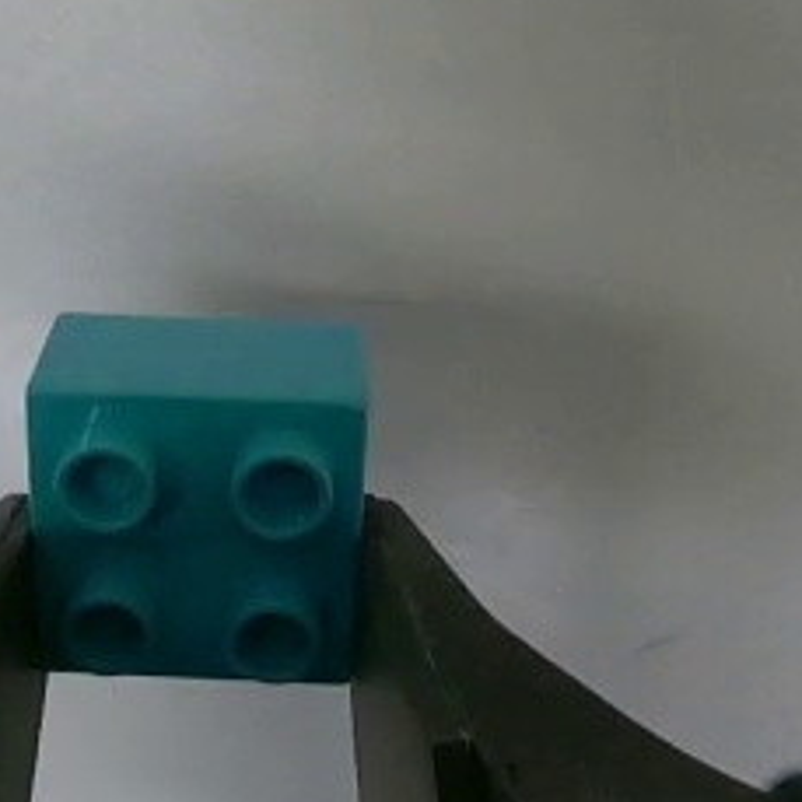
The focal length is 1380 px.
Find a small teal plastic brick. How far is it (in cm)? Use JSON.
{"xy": [194, 446], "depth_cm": 12.9}
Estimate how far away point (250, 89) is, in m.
0.167
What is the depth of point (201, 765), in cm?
20.0
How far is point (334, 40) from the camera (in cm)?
16.4
